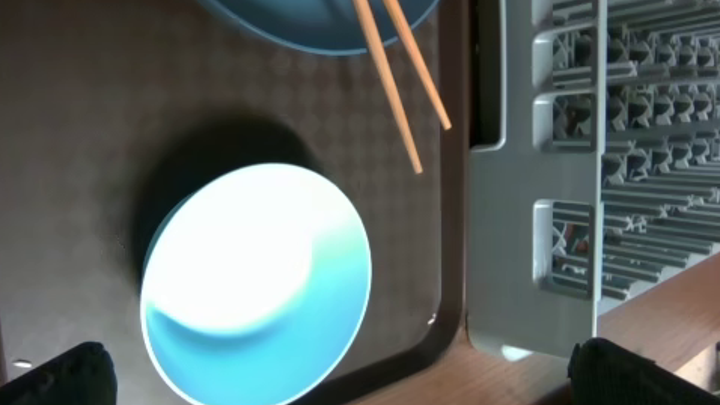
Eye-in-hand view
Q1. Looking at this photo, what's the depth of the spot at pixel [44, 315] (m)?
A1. 0.214

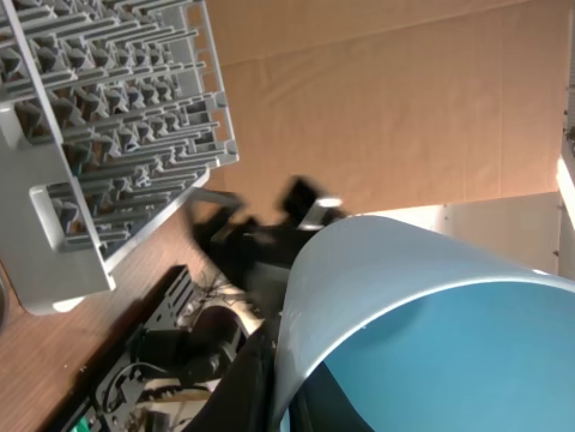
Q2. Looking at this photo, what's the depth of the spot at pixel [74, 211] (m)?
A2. 0.339

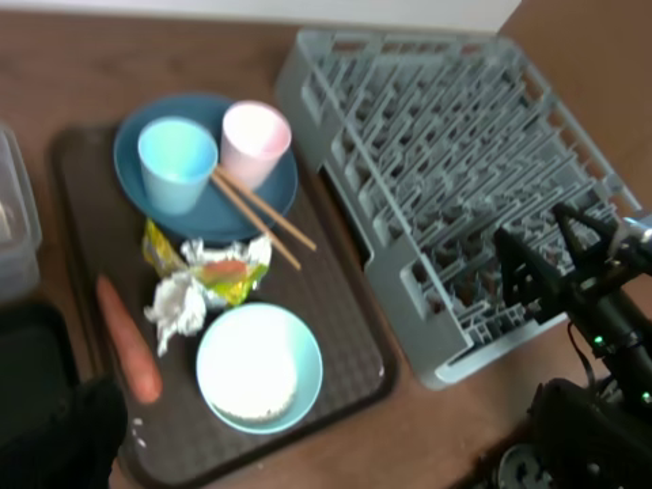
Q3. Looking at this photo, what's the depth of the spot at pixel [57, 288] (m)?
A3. 0.419

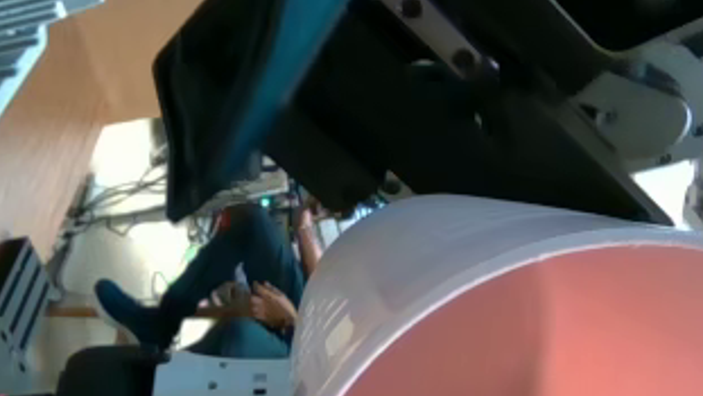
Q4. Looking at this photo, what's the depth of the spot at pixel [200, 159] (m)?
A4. 0.140

